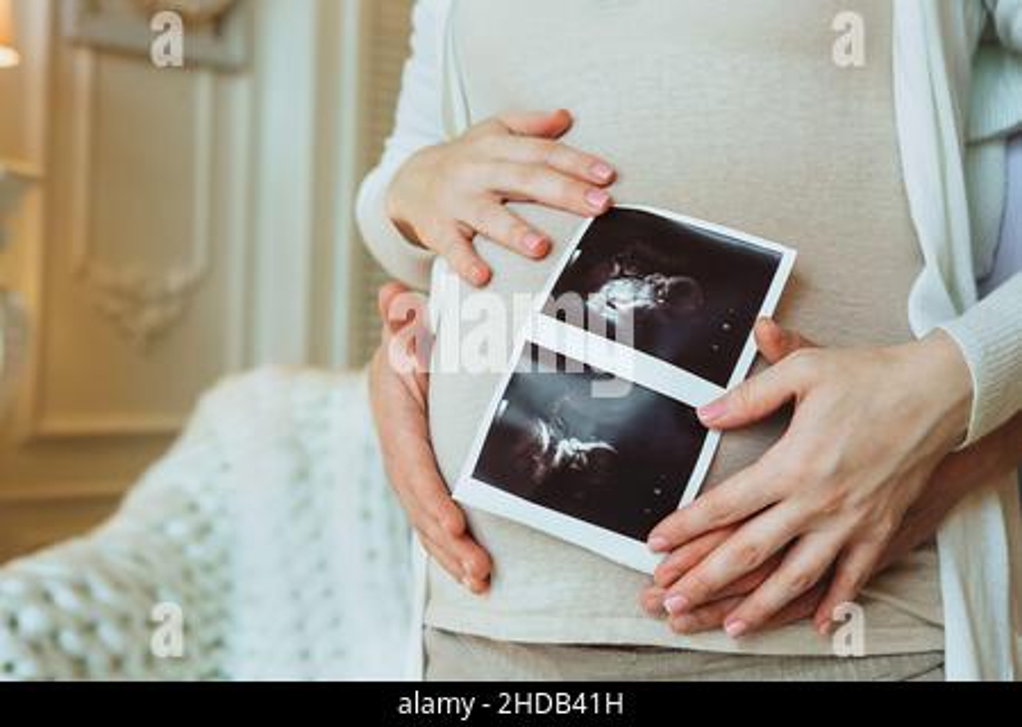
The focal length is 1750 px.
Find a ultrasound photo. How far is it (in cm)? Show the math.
Position in the image: (623, 380)
Edge pixels: (532, 525), (714, 226)
Size in the image = √((714 − 532)² + (525 − 226)²) = 350 px
True size ≈ 16.0 cm
Depth = focal length × true size ÷ size in the image = 1750 × 16.0 ÷ 350 = 80.0 cm
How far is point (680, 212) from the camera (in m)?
0.828
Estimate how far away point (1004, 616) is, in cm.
82.3
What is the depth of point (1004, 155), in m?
0.881
